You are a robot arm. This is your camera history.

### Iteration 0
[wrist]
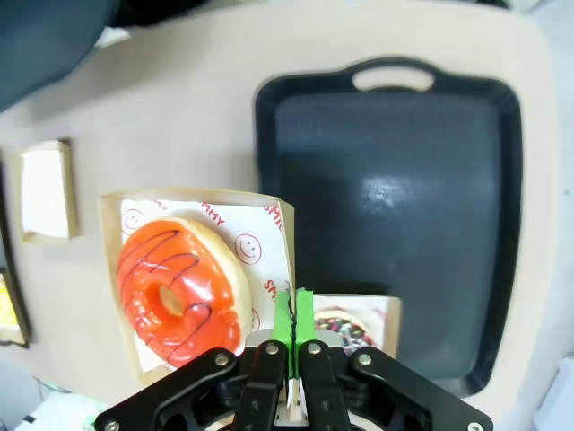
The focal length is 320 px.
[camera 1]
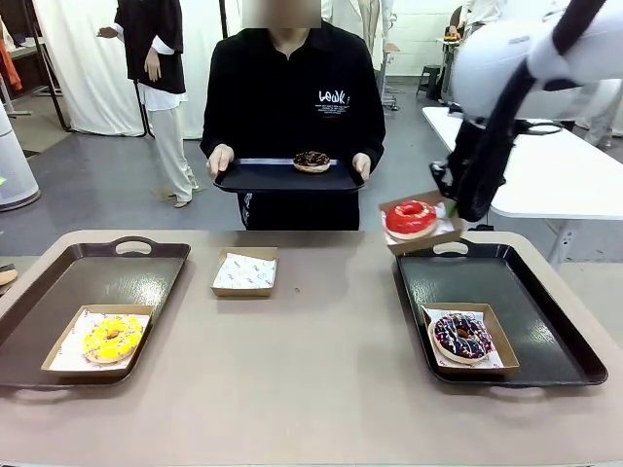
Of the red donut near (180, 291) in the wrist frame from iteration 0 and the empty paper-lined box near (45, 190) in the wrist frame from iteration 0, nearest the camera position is the red donut.
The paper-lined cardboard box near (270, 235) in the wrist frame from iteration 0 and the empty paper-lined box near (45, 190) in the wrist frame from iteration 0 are 439 mm apart.

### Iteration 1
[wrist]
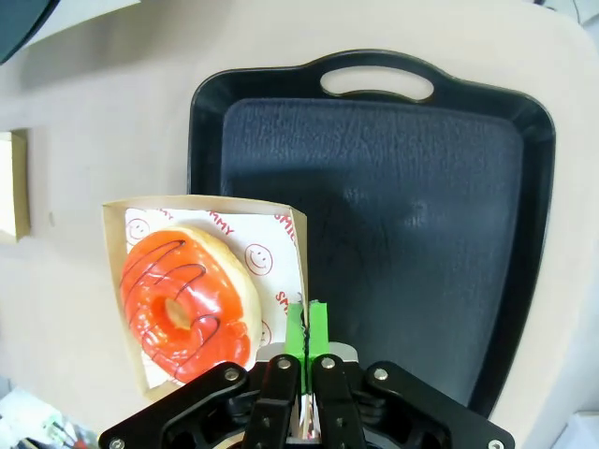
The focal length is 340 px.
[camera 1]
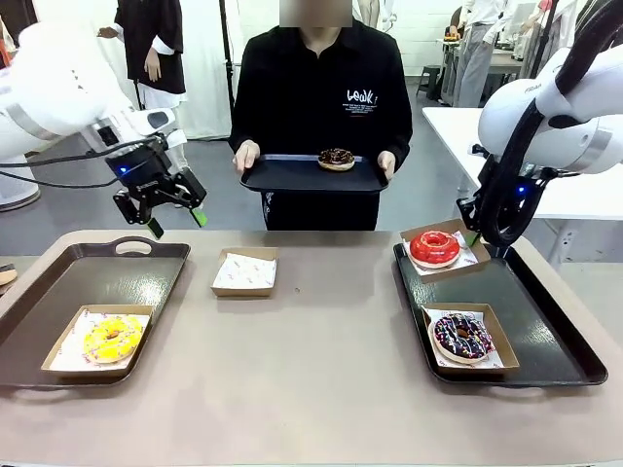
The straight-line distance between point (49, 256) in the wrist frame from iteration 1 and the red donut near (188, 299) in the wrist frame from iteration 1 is 328 mm.
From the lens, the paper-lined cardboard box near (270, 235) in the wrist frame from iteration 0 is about 158 mm away.
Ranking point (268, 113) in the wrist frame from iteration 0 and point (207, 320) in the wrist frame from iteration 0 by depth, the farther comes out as point (268, 113) in the wrist frame from iteration 0.
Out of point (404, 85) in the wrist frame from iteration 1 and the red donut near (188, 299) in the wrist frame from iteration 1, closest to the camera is the red donut near (188, 299) in the wrist frame from iteration 1.
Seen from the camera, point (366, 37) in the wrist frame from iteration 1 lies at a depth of 240 mm.
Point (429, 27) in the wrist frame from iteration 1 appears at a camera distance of 227 mm.
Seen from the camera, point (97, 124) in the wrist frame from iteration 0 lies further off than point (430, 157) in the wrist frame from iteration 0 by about 50 mm.
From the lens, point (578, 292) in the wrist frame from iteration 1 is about 240 mm away.
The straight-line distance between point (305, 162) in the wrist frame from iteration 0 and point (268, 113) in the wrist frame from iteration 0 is 64 mm.
